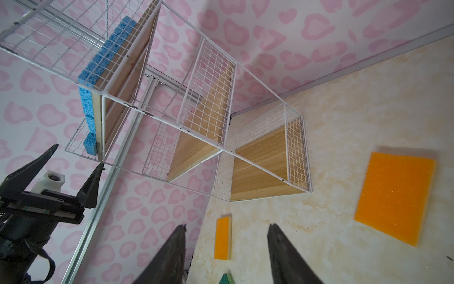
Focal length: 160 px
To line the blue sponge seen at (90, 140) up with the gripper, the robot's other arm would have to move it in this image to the right.
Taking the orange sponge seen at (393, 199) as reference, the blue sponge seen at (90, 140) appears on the left side in the photo.
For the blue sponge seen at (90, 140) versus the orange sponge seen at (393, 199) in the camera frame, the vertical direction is up.
